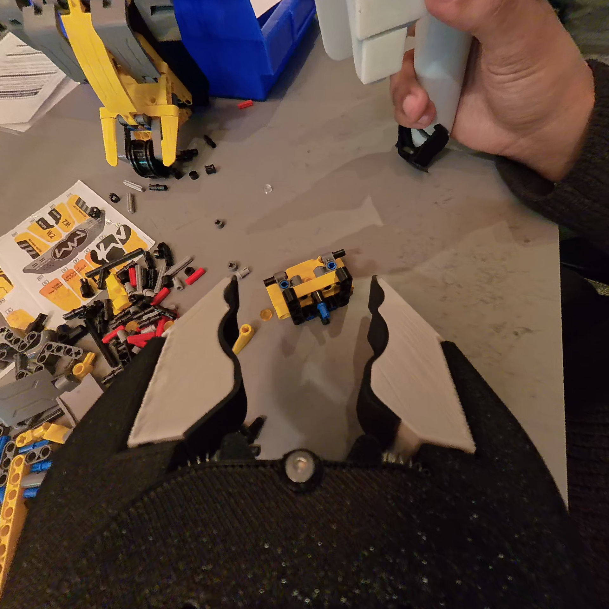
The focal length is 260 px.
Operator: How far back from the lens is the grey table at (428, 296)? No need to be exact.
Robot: about 17 centimetres
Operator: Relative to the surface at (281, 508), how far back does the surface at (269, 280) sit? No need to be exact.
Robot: about 12 centimetres
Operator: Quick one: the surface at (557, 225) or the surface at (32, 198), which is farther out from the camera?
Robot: the surface at (32, 198)
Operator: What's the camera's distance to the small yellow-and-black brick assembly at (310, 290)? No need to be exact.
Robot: about 16 centimetres
